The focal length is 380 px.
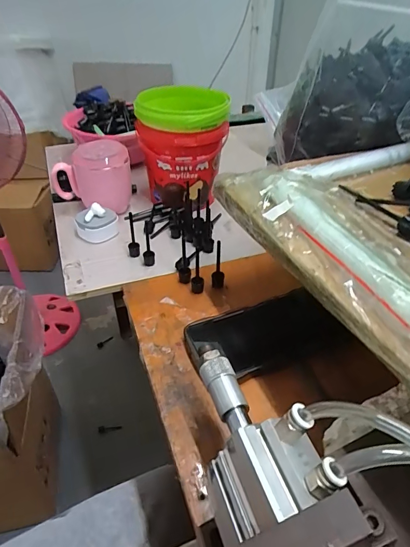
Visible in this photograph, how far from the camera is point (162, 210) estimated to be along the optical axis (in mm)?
578

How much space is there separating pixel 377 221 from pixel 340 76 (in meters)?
0.216

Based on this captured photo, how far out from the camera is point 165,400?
1.101 ft

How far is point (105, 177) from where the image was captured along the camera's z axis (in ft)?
1.814

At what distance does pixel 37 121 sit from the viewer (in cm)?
150.9

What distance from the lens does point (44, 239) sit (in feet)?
5.050

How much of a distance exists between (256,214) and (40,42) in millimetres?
1430

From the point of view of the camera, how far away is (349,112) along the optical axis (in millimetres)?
419

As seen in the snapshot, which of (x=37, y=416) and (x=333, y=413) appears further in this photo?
(x=37, y=416)

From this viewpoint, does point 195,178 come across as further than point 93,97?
No

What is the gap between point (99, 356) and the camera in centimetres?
126.5

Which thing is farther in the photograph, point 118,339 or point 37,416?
point 118,339

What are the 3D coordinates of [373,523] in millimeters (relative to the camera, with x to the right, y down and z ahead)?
(90, 134, 203)

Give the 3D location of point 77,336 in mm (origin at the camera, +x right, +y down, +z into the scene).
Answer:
(-446, 221, 1327)

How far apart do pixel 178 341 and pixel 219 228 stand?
221 mm

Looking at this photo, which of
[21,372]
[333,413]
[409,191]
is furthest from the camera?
[21,372]

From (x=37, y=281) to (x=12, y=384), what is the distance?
1055 millimetres

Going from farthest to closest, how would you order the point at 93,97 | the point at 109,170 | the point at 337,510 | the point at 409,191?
the point at 93,97
the point at 109,170
the point at 409,191
the point at 337,510

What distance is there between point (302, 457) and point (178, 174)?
427mm

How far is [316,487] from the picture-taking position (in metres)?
0.189

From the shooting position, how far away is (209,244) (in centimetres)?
51.4

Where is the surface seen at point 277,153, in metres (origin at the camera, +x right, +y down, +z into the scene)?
(0.104, -0.172, 0.544)

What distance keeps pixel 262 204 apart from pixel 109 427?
3.098 ft
